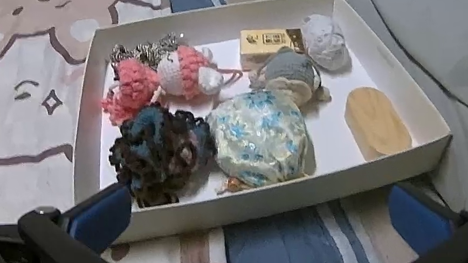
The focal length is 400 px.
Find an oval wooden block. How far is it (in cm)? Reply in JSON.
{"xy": [379, 131], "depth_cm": 35.8}
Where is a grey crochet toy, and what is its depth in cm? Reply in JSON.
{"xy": [292, 72], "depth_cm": 38.9}
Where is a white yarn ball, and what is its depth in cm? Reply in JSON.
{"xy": [322, 36], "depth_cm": 44.8}
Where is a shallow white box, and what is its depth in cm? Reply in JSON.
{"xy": [340, 172], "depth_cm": 29.8}
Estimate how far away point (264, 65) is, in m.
0.427
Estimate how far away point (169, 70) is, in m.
0.398
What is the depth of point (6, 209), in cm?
31.0
